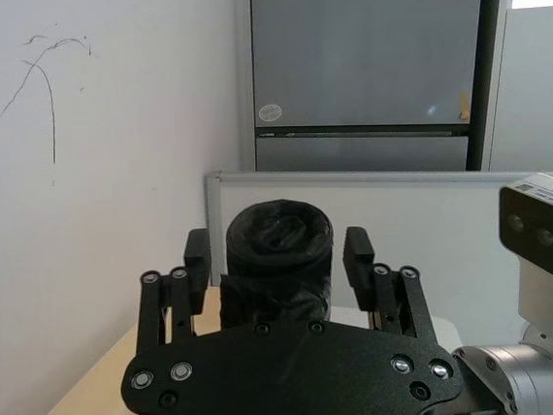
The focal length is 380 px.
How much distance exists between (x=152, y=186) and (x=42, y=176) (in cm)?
25.9

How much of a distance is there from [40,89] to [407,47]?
1.09 meters

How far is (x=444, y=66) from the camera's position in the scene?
118.6 cm

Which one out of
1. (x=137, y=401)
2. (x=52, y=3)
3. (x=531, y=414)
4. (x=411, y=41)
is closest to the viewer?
(x=137, y=401)

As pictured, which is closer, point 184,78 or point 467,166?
point 184,78

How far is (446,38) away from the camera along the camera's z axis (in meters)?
1.17

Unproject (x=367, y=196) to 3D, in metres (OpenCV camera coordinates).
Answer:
(0.206, -0.025, 0.873)

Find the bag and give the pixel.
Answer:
[280,254]

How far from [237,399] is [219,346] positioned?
2.0 centimetres

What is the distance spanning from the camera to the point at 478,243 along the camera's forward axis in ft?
2.81

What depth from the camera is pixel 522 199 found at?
209 mm

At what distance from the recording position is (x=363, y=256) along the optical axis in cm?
17.1

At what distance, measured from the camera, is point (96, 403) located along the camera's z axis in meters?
0.46

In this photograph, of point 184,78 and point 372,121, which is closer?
point 184,78

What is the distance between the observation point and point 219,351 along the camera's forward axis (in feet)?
0.41

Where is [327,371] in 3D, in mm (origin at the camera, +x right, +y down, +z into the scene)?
(16, 52, 120)

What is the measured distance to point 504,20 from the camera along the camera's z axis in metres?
1.10

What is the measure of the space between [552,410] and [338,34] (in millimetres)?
1184
